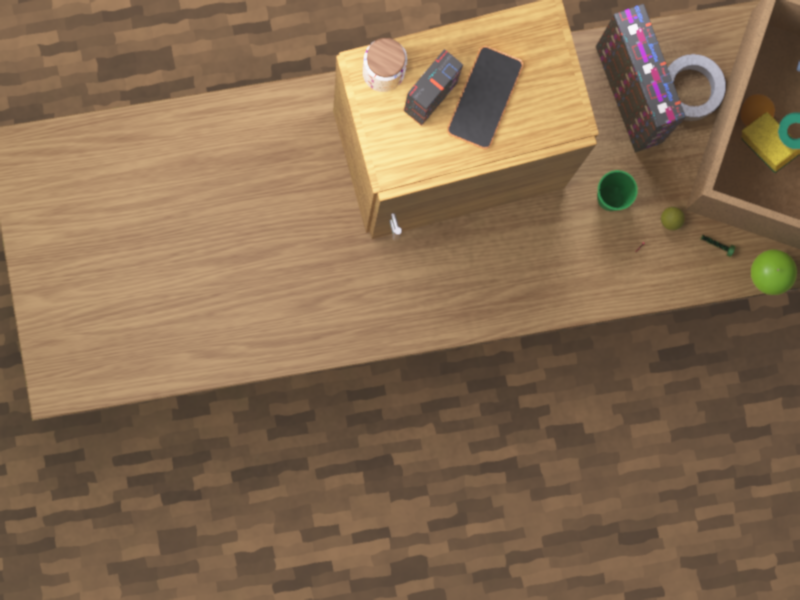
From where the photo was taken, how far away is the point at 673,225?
16.100ft

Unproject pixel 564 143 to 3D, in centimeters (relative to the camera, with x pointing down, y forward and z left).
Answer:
(-24.8, 438.2, -26.1)

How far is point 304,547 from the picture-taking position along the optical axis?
18.032 ft

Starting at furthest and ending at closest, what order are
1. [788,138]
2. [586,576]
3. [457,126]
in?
[586,576], [788,138], [457,126]

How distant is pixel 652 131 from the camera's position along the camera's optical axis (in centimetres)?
469.9

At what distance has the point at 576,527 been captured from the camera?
18.104 feet

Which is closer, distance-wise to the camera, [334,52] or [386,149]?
[386,149]

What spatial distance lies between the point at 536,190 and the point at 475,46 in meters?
0.51

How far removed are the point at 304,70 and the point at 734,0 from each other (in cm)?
88.6

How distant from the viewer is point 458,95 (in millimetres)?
4382

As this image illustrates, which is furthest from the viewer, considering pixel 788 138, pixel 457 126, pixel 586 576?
pixel 586 576

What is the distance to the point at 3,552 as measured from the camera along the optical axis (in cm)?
547.5

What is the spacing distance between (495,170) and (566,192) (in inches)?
23.15

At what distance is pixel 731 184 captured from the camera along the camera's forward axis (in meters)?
4.95

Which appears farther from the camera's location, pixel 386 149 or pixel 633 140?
pixel 633 140

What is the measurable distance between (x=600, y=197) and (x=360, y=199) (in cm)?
42.0

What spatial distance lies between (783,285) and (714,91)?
36.7 centimetres

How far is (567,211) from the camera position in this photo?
16.210 ft

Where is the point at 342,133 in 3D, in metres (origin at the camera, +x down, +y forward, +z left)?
(-0.291, 4.824, 0.100)

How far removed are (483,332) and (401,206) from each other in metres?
0.47

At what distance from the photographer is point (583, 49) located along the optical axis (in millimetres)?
4967

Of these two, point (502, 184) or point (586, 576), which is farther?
point (586, 576)

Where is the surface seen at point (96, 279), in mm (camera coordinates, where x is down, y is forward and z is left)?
(-36, 4901, 538)
